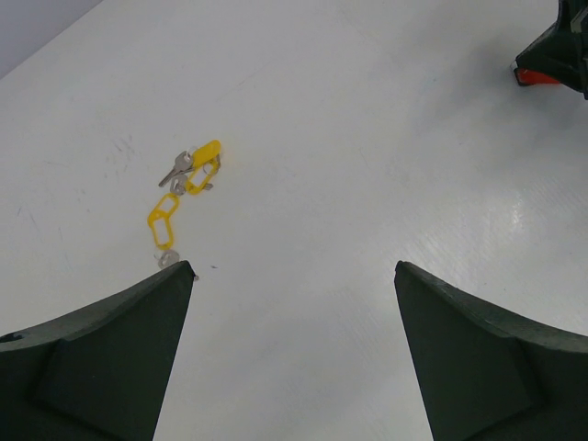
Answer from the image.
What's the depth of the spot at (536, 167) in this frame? The depth is 13.9 in.
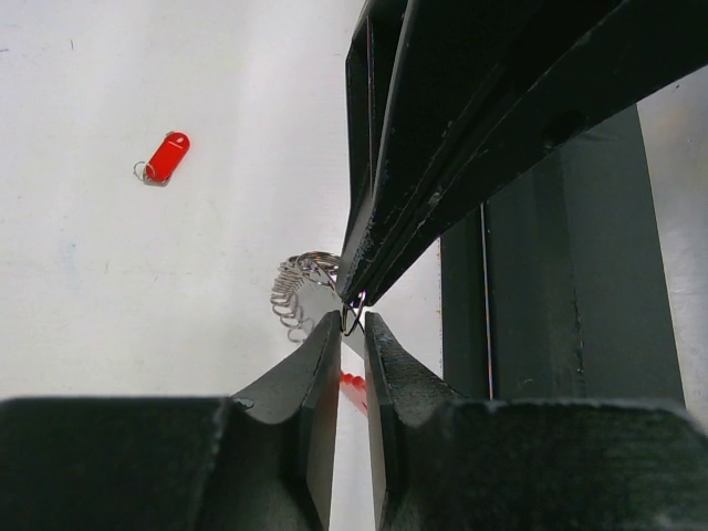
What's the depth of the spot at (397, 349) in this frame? The depth is 4.3 in.
